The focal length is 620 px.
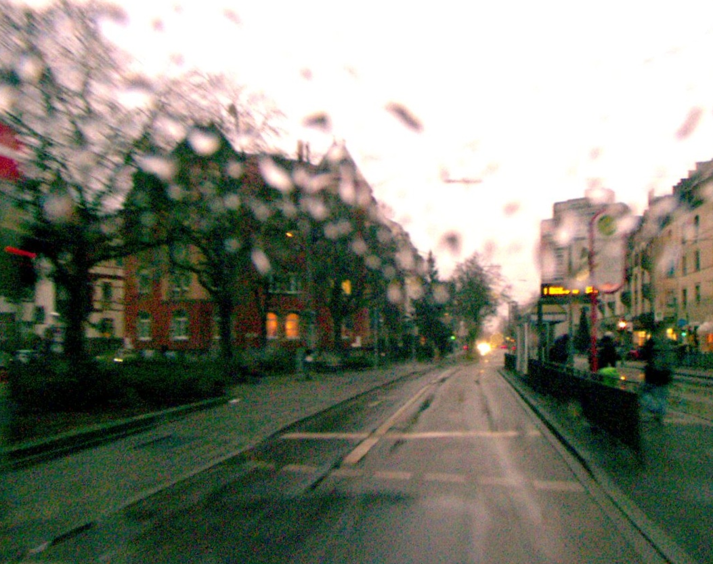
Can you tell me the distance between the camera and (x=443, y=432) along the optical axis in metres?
12.3

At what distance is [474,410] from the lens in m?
16.3

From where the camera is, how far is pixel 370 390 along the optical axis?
2184cm

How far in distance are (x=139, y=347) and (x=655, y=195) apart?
61.4 m

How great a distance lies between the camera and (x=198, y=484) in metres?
7.95

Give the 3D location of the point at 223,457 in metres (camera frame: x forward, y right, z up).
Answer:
(9.77, -2.12, -2.85)

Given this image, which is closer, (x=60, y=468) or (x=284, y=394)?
(x=60, y=468)

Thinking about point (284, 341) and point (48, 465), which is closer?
point (48, 465)

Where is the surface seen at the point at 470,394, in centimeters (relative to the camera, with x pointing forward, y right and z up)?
(2134, 409, -403)

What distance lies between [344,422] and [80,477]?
21.0ft

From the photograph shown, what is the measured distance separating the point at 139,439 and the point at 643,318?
75933 mm

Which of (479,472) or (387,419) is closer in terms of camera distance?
(479,472)

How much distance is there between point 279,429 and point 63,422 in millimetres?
4360

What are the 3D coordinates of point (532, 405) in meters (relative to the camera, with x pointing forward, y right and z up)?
(16.26, 4.81, -3.38)

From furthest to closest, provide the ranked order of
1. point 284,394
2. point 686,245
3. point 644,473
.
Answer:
point 686,245, point 284,394, point 644,473

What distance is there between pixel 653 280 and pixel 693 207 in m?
15.4

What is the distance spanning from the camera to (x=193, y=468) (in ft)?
29.5

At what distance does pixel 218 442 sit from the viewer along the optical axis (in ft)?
35.8

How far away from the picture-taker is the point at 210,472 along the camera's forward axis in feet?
28.6

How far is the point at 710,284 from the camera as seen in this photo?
185ft

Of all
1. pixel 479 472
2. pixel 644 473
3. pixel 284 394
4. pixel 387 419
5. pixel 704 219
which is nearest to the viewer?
pixel 644 473

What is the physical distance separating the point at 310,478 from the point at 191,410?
21.6 ft

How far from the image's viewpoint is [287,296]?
54.8m
